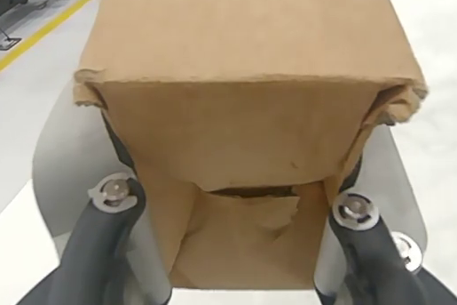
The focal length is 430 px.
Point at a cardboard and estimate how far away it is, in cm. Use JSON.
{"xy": [246, 52], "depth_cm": 8.1}
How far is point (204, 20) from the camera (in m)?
0.09
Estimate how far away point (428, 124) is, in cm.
44.6
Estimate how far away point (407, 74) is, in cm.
7.8
